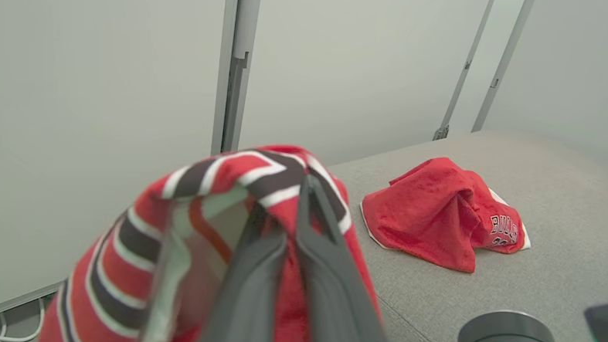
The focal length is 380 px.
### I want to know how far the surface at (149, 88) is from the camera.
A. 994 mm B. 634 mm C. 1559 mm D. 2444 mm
B. 634 mm

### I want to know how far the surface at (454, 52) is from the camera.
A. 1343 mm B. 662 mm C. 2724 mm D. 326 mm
A. 1343 mm

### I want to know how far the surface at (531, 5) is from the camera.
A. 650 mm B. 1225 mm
B. 1225 mm

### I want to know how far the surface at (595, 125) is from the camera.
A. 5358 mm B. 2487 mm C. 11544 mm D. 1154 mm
D. 1154 mm

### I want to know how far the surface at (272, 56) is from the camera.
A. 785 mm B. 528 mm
A. 785 mm

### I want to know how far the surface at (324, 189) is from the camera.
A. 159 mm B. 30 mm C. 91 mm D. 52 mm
C. 91 mm

